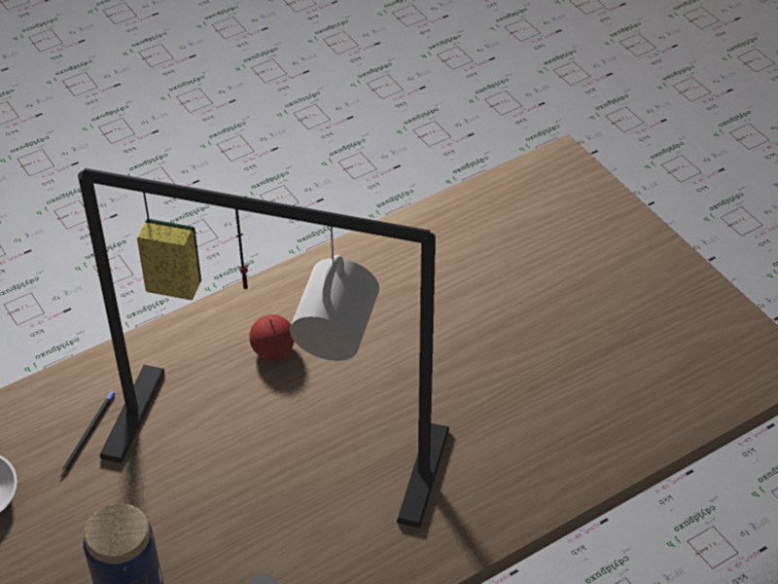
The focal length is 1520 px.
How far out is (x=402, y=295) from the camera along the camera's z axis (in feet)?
7.17

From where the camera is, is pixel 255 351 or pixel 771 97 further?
pixel 771 97

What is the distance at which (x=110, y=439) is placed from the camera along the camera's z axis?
199.7 centimetres

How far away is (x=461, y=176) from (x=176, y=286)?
5.591 feet

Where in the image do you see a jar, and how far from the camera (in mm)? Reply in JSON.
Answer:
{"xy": [121, 547], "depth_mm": 1724}

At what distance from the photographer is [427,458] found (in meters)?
1.93

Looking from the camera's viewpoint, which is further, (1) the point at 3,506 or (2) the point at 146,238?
(1) the point at 3,506

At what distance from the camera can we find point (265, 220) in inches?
130.40

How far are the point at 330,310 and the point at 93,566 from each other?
39.9 centimetres

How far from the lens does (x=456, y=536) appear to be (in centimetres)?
190.4

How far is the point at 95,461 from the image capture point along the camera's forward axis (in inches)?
78.22

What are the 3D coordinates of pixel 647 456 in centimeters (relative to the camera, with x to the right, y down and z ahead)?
(33.7, 21.4, 198.9)

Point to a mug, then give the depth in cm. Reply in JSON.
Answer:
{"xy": [335, 310], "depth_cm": 172.9}

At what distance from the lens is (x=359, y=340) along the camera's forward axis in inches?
68.70

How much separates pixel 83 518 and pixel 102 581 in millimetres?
188

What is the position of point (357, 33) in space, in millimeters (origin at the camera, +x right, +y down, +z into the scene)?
(-78, -638, 3763)

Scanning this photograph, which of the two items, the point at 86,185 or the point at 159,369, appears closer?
the point at 86,185

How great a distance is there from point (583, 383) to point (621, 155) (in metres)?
1.47

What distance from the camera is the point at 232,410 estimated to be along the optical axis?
6.707 feet
